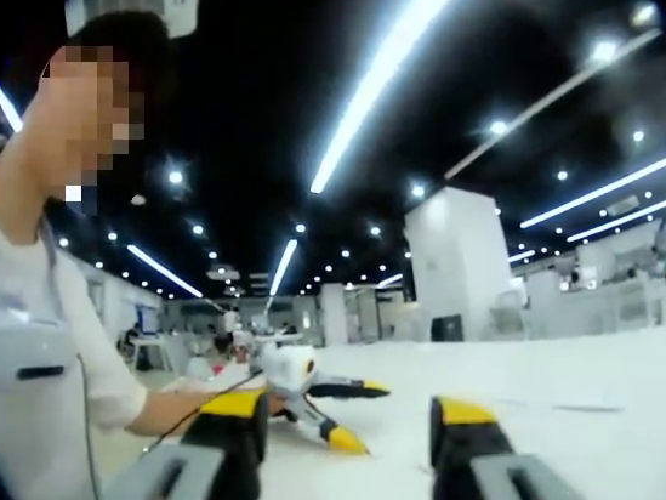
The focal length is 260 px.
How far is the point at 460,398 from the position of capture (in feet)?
1.216

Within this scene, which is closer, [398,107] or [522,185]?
[398,107]

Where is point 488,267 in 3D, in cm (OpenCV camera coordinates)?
(191.5, 17.3, 274.0)

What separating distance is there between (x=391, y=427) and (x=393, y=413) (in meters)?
0.061

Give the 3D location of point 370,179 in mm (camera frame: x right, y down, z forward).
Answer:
(480, -935, 3229)

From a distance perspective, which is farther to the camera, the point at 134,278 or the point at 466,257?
the point at 134,278

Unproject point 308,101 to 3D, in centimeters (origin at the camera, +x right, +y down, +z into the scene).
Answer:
(-23.6, -137.6, 205.7)

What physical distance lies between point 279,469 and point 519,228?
5597 mm

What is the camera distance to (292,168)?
2916 millimetres

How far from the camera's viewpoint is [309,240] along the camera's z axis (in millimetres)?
4752

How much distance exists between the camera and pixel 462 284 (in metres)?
2.651

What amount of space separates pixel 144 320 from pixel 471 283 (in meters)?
6.261

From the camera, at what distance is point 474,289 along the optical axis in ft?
8.473

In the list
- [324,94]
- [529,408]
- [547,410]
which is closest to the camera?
[547,410]

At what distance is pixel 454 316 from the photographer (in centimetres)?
249.1

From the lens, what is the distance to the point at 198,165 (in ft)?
8.460

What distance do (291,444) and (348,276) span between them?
4.835 meters

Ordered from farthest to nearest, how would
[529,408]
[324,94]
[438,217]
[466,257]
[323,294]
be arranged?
[323,294], [438,217], [466,257], [324,94], [529,408]

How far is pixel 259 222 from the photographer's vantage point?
393.0cm

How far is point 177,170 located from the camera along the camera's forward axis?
8.348 feet

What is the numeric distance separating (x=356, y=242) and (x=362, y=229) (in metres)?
0.447

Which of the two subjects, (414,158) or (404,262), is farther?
(404,262)

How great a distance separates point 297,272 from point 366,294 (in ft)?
4.875
